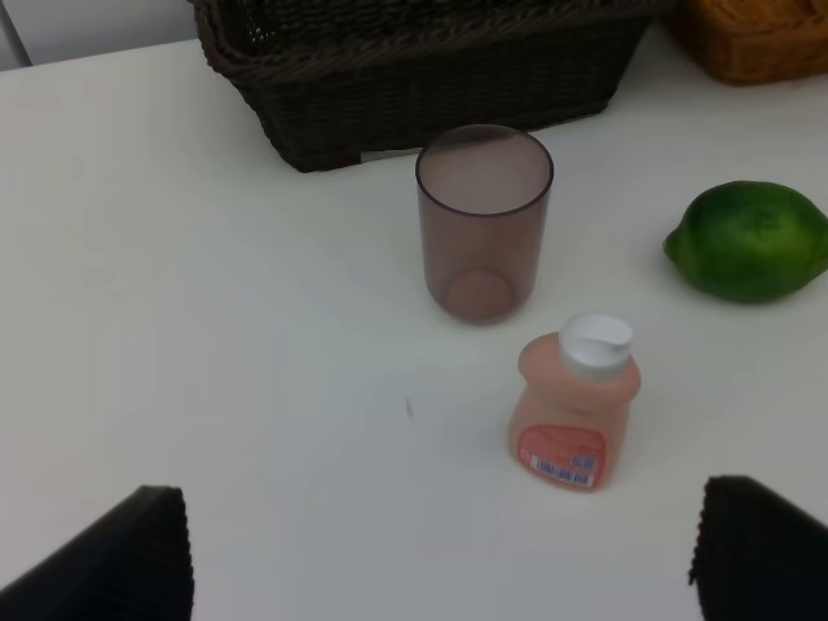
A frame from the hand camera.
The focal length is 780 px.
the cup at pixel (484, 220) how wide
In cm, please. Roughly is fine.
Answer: 6 centimetres
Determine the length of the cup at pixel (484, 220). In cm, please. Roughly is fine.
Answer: 11 centimetres
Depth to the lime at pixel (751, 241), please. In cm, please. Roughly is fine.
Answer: 42 centimetres
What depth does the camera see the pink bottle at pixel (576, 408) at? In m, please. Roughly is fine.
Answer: 0.33 metres
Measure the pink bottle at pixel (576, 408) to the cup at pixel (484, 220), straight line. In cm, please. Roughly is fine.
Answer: 10 centimetres
